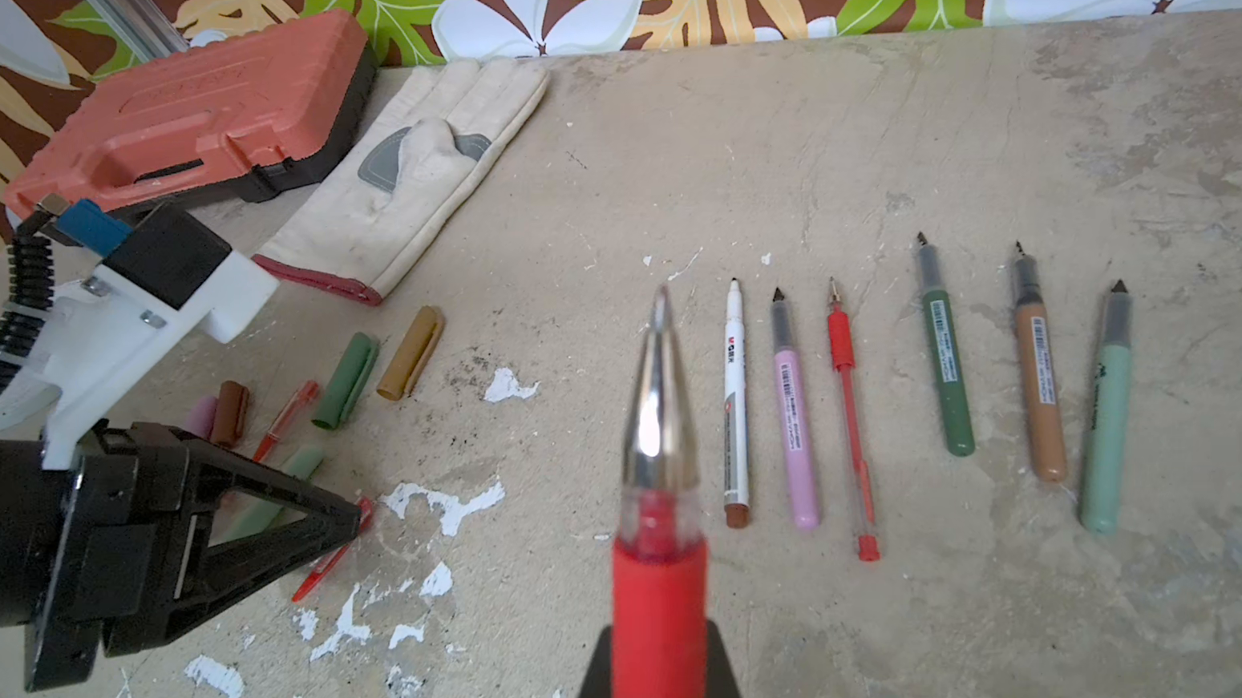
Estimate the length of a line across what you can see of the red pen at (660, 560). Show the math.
Real size ~ 1.0 cm
Opposite edges: (612, 559), (708, 561)
Size in pixels = sqrt((708 - 612)**2 + (561 - 559)**2) = 96 px
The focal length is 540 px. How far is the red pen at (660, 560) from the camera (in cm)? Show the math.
Distance from the camera = focal length * real size / size in pixels = 540 * 1.0 / 96 = 5.6 cm
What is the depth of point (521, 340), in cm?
31.5
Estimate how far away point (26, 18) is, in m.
0.532
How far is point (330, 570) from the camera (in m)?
0.260
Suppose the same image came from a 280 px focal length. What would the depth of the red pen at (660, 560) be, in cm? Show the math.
Distance from the camera = focal length * real size / size in pixels = 280 * 1.0 / 96 = 2.9 cm
